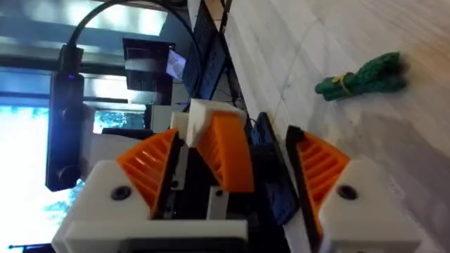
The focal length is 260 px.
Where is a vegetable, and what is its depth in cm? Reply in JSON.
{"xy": [365, 77], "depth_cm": 23.2}
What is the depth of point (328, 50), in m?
0.328
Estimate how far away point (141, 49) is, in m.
1.836
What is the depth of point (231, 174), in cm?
15.5
